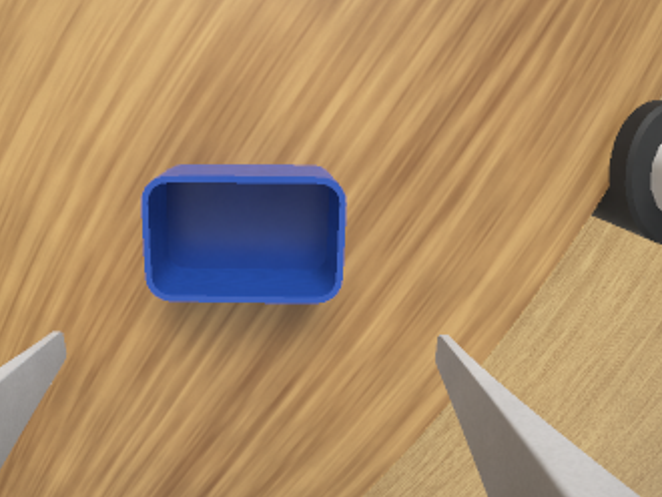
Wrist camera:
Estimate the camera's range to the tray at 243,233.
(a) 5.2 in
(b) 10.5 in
(b)

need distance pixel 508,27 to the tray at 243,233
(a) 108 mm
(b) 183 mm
(b)

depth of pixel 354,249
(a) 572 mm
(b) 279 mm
(b)

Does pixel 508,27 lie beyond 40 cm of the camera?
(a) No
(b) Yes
(a)

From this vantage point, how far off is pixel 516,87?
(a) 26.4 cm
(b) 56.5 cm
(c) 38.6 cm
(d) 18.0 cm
(a)

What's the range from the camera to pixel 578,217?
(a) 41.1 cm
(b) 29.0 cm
(b)

